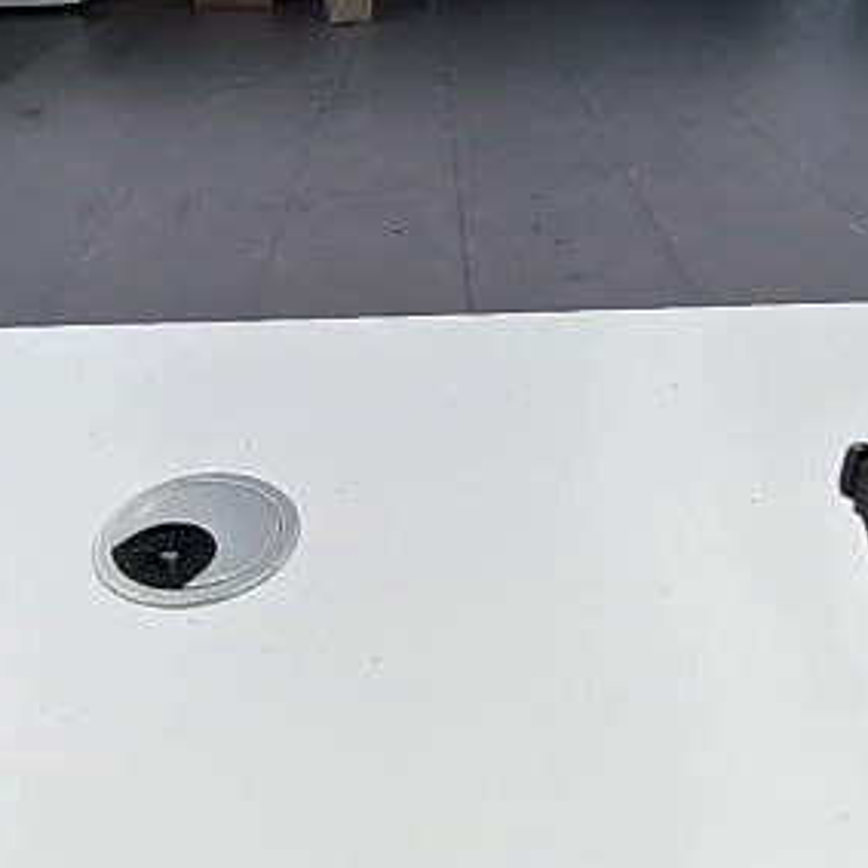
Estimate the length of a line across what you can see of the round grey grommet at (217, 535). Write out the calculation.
Real size ≈ 5.9 cm
Endpoints: (95, 563), (295, 518)
Size in pixels = √((295 - 95)² + (563 - 518)²) = 205 px
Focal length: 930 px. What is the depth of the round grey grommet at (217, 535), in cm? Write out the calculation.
Depth = focal length · real size / size in pixels = 930 · 5.9 / 205 = 26.8 cm
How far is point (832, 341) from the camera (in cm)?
35.1
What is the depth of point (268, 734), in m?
0.218
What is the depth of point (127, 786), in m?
0.207
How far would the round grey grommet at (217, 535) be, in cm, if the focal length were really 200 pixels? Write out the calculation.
Depth = focal length · real size / size in pixels = 200 · 5.9 / 205 = 5.8 cm
